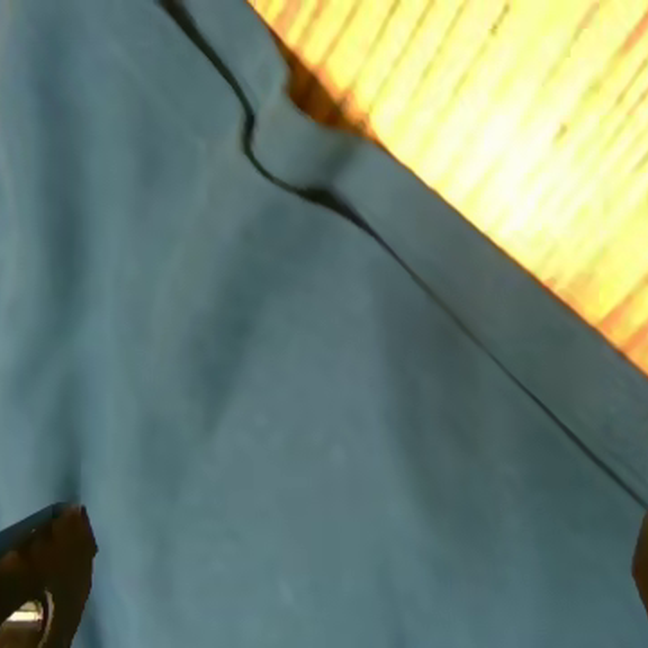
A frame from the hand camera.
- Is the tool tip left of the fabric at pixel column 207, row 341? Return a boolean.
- false
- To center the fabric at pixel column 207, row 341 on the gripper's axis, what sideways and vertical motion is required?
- left: 57 mm, down: 23 mm
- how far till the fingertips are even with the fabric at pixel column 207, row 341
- 117 mm
